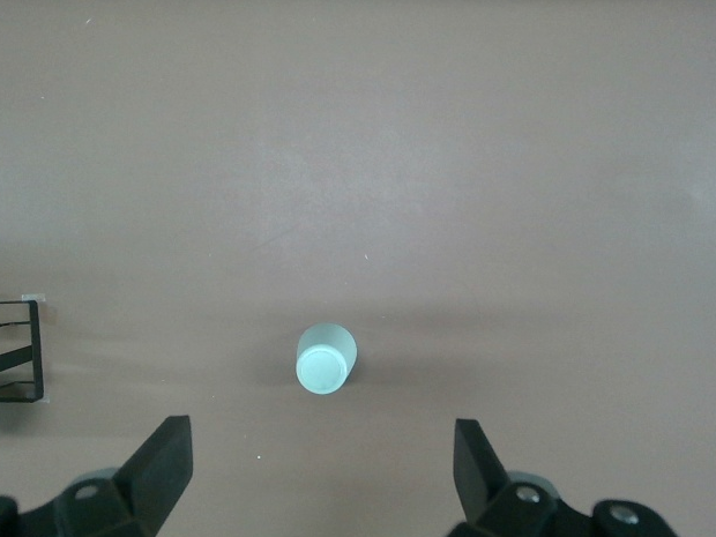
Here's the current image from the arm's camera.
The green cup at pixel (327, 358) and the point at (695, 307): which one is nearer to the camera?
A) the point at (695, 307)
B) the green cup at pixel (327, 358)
B)
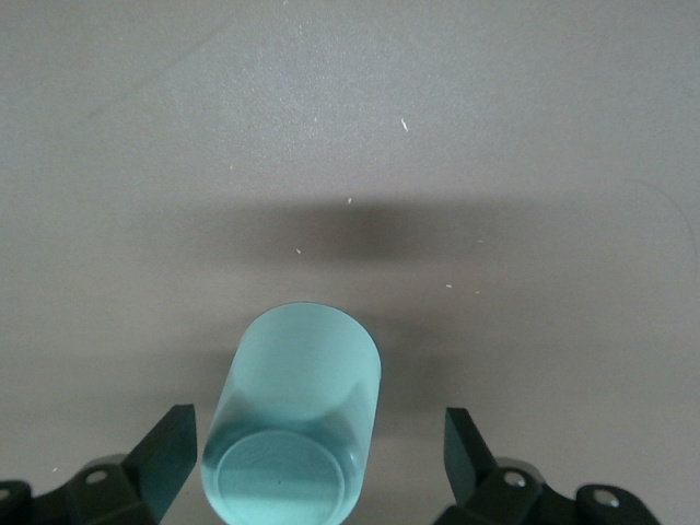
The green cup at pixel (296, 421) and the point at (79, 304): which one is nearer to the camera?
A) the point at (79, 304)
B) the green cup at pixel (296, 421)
B)
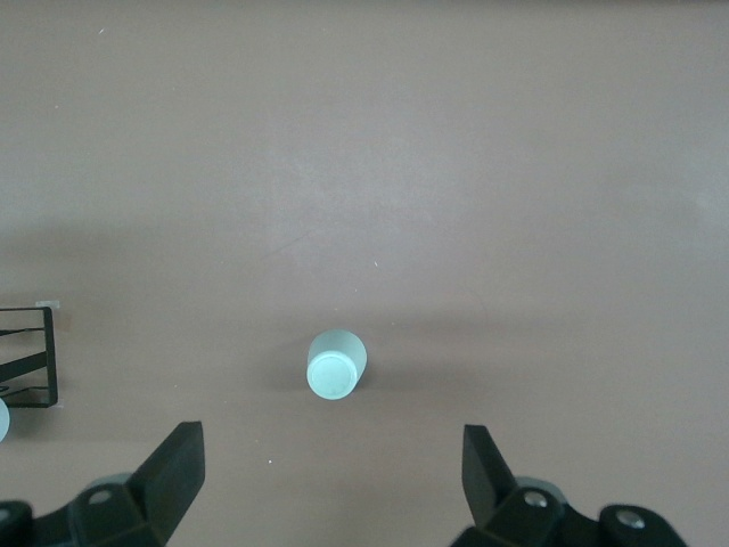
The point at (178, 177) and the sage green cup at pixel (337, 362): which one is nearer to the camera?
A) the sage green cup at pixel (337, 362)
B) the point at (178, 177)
A)
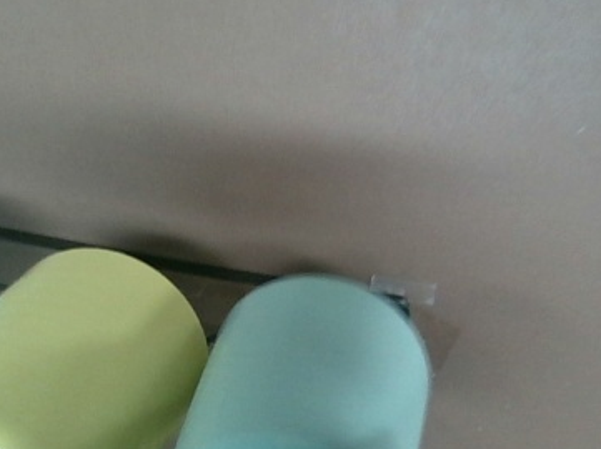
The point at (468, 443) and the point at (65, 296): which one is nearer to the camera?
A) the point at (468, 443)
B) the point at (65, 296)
B)
